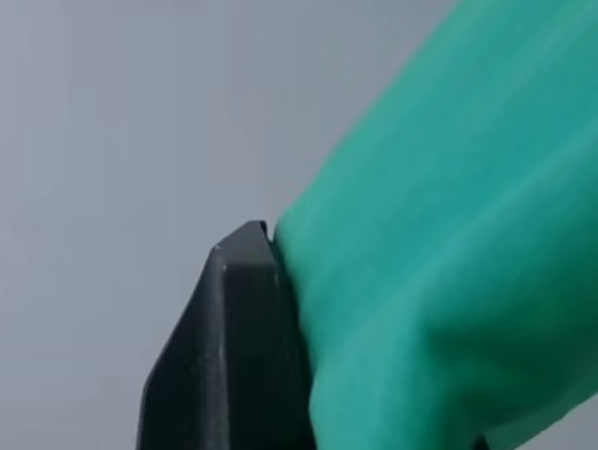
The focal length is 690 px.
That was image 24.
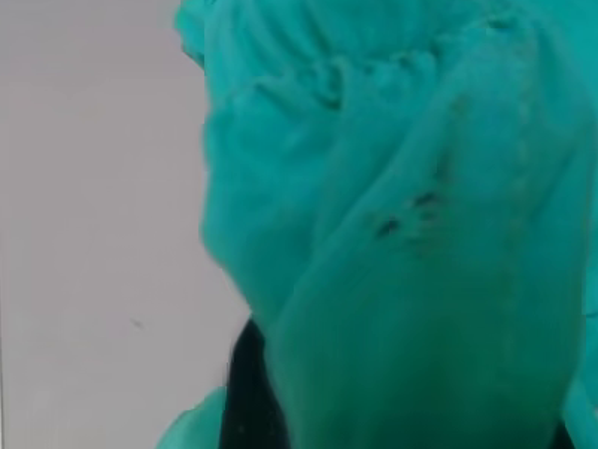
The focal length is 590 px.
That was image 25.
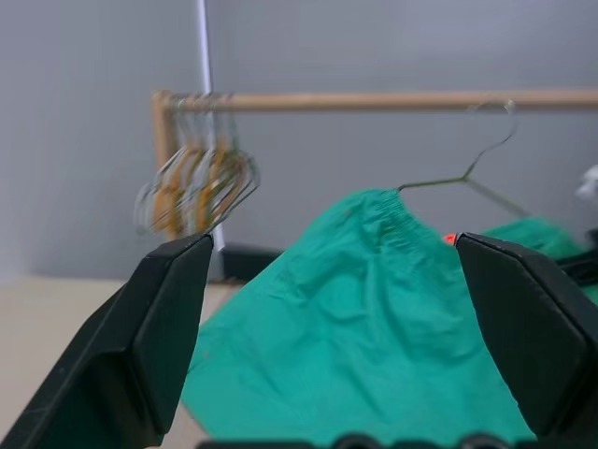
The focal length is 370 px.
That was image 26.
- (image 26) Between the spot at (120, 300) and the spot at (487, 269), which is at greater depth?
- the spot at (487, 269)
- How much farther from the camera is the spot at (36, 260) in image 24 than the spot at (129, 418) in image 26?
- 16.2 inches
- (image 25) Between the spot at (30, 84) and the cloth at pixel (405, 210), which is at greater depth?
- the spot at (30, 84)
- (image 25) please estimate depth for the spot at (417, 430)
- 2.5 inches
